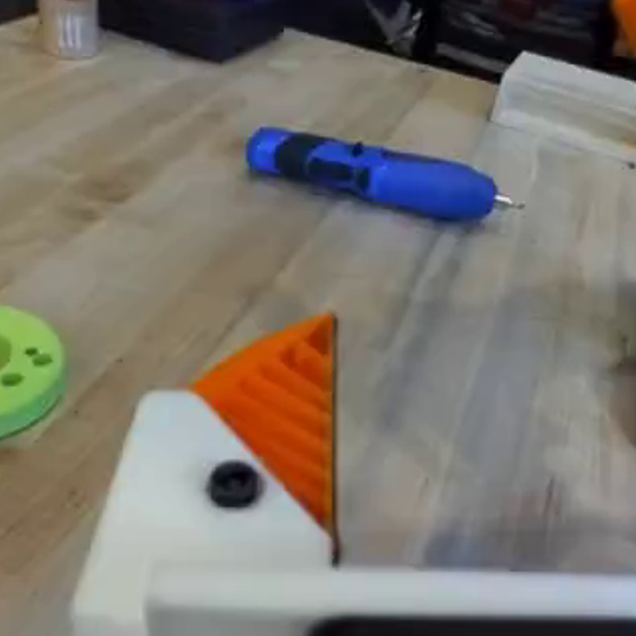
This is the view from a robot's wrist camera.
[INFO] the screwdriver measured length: 24.1cm.
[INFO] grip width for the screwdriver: 4.7cm.
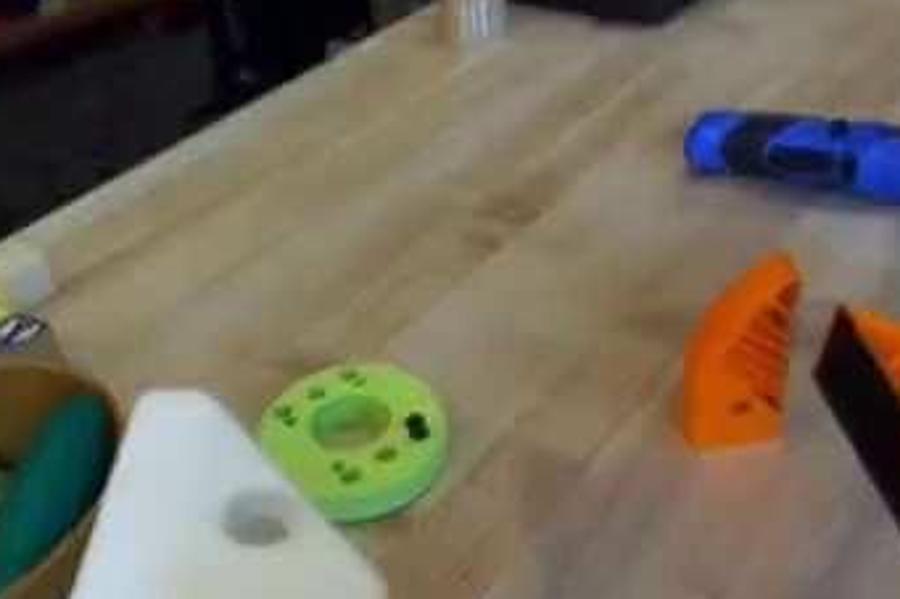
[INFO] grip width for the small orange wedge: 4.2cm.
